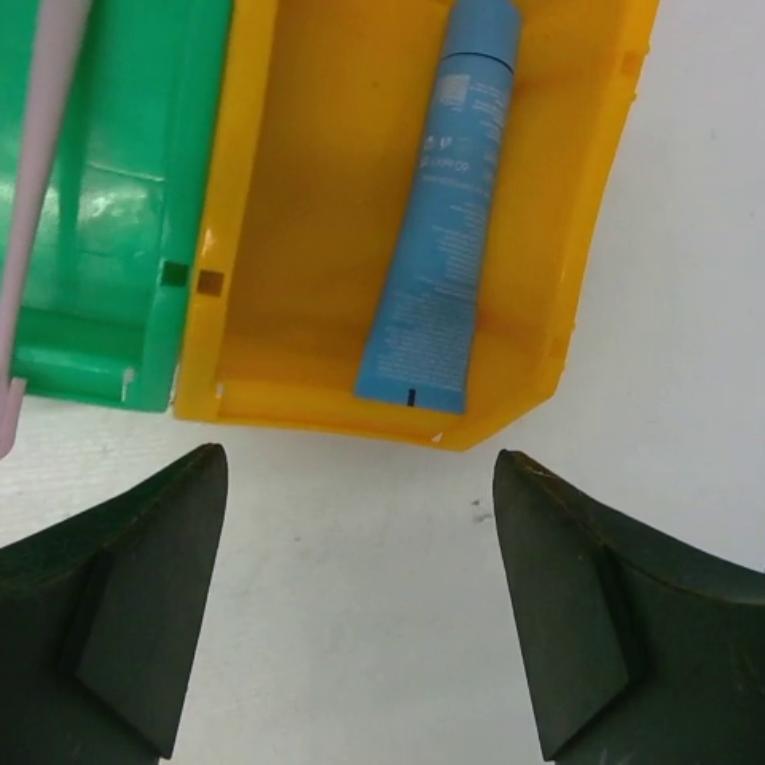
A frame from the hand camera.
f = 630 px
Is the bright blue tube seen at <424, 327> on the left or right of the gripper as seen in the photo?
Right.
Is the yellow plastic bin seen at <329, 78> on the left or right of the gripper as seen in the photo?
Left.
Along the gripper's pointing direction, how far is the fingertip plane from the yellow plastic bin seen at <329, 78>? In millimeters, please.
Roughly 158 millimeters.
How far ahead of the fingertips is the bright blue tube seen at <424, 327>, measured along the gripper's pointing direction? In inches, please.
Roughly 3.2 inches.
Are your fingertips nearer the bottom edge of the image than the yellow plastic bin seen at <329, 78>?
Yes.
